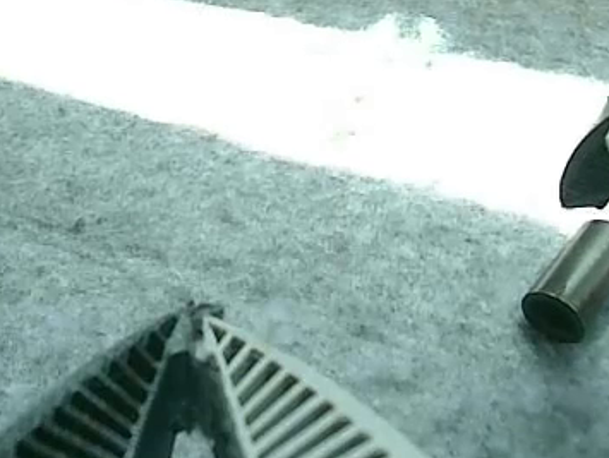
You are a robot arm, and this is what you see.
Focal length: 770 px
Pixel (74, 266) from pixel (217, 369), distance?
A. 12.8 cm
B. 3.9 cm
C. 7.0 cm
A.
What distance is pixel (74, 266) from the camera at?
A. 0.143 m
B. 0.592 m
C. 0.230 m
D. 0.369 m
C.
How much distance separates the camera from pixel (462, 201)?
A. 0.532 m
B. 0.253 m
B.
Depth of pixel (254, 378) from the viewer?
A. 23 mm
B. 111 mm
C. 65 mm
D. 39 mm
B.
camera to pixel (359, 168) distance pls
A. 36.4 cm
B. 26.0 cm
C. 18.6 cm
B.
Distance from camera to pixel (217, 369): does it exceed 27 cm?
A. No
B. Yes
A.
